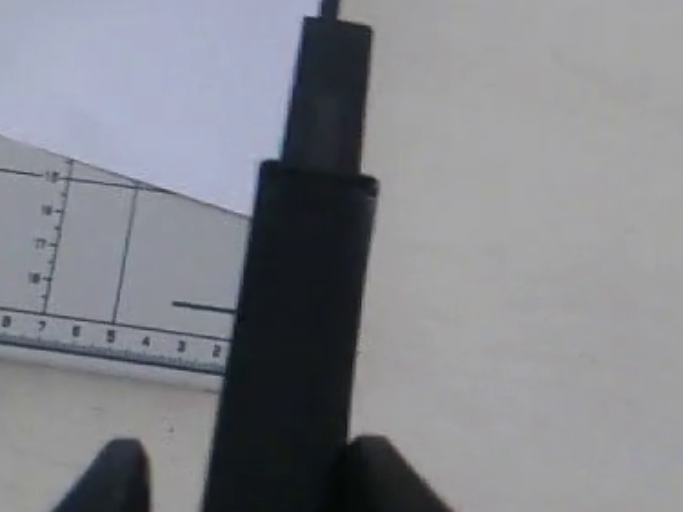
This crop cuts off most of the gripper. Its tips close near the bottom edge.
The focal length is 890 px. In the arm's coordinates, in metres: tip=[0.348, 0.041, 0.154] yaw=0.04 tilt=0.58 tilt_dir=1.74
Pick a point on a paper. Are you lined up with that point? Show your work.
Paper: at (97, 13)
Where the gripper would land: (242, 498)
Offset right in the picture ≈ -0.055 m
Offset up in the picture ≈ 0.136 m
Picture right, in the arm's axes = (cos(yaw), sin(yaw)) = (cos(0.04), sin(0.04)) = (0.999, 0.040)
Picture up, in the arm's axes = (-sin(yaw), cos(yaw)) = (-0.040, 0.999)
Move = offset right * picture right + offset up * picture up = -0.055 * (0.999, 0.040) + 0.136 * (-0.040, 0.999) = (-0.060, 0.134) m
Target = tip + move = (0.348, 0.041) + (-0.060, 0.134) = (0.288, 0.175) m
Length of the move = sqrt((-0.060)^2 + 0.134^2) = 0.147 m
Lined up (within 0.02 m)? 0.147 >= 0.02, so no
